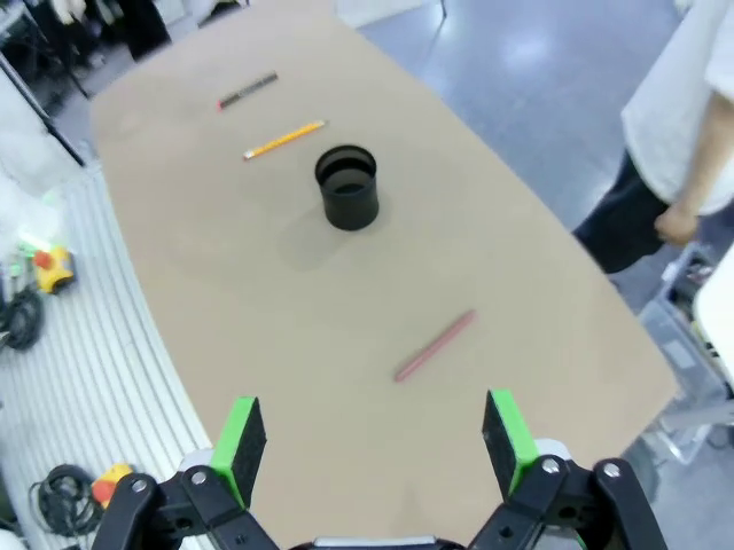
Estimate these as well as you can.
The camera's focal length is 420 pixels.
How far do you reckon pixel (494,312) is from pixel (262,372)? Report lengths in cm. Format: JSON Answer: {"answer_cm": 32.7}
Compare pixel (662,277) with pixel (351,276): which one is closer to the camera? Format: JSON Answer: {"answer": "pixel (351,276)"}
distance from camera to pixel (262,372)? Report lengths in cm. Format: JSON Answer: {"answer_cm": 54.2}
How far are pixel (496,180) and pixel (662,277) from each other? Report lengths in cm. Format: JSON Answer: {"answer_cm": 125.3}
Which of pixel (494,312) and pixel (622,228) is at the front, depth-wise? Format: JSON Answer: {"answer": "pixel (494,312)"}
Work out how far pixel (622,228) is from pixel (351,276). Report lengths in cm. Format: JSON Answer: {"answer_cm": 73.2}
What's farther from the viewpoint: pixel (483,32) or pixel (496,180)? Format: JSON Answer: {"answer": "pixel (483,32)"}
